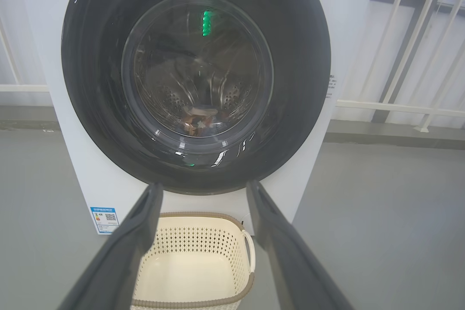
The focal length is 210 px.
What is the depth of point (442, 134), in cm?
128.2
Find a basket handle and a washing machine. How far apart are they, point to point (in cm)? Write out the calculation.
Basket handle: at (243, 231), depth ≈ 49.0 cm
Washing machine: at (238, 128), depth ≈ 46.5 cm
Offset across the image ≈ 24.1 cm
Depth offset = 49.0 − 46.5 = 2.5 cm
Straight-line distance = √(offset across the image² + depth offset²) = √(24.1² + 2.5²) = 24.2 cm
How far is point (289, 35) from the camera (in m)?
0.345
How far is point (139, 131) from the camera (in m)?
0.437
